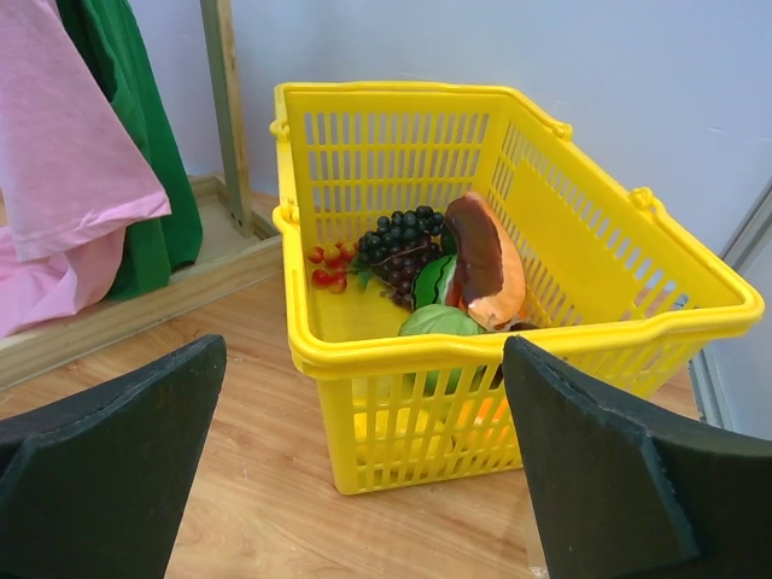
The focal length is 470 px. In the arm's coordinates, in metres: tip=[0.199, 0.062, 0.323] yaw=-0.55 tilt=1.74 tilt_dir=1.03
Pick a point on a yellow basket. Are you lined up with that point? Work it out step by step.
Yellow basket: pixel (629, 294)
Going straight down, the gripper lands: below the picture
Offset right in the picture ≈ 0.243 m
Offset up in the picture ≈ 0.216 m
Picture right, in the arm's axes = (cos(yaw), sin(yaw)) = (cos(-0.55), sin(-0.55)) = (0.853, -0.523)
Picture up, in the arm's axes = (-sin(yaw), cos(yaw)) = (0.523, 0.853)
Move = offset right × picture right + offset up × picture up = 0.243 × (0.853, -0.523) + 0.216 × (0.523, 0.853) = (0.320, 0.057) m
Goal = tip + move = (0.199, 0.062) + (0.320, 0.057) = (0.519, 0.119) m
Distance to move = √(0.320² + 0.057²) = 0.325 m
Lined up (within 0.02 m)? 0.325 ≥ 0.02, so no
